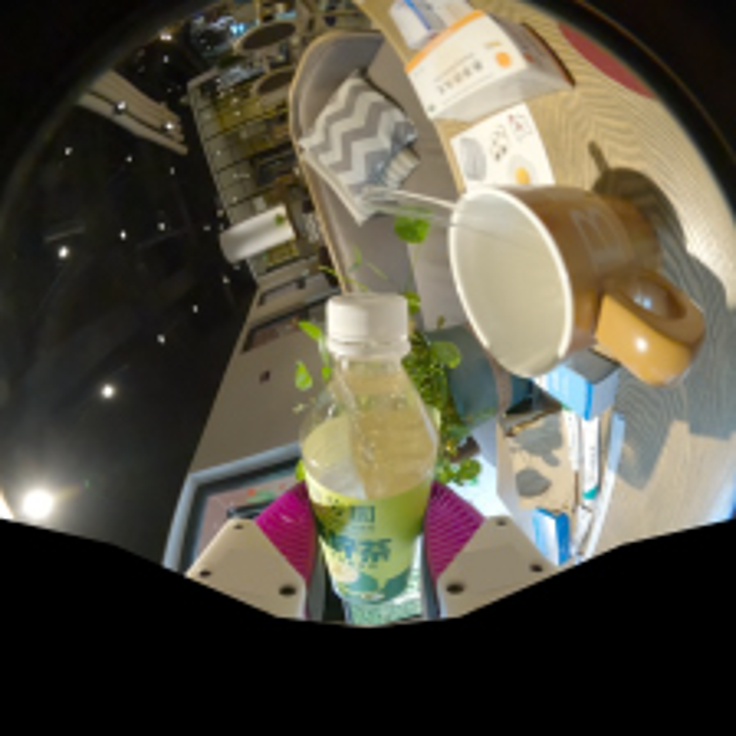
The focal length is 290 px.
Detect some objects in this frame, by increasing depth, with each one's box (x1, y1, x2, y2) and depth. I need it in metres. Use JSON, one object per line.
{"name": "blue box", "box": [536, 352, 621, 421], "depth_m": 0.170}
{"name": "white printed card", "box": [450, 105, 555, 191], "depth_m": 0.177}
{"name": "green potted plant", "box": [394, 214, 532, 430], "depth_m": 0.286}
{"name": "green potted plant", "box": [296, 250, 480, 486], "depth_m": 0.287}
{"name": "blue box", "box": [532, 509, 572, 565], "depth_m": 0.287}
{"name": "gray chevron pillow", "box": [299, 72, 417, 200], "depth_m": 0.734}

